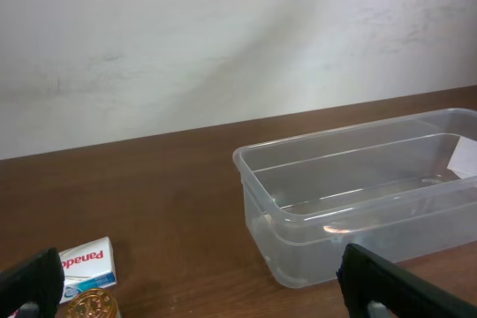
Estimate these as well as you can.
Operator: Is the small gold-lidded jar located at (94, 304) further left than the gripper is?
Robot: Yes.
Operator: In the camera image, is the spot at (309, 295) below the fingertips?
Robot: Yes.
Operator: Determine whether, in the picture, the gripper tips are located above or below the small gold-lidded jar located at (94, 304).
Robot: Above.
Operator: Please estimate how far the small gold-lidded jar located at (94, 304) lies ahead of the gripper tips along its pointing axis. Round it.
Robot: 8 cm.
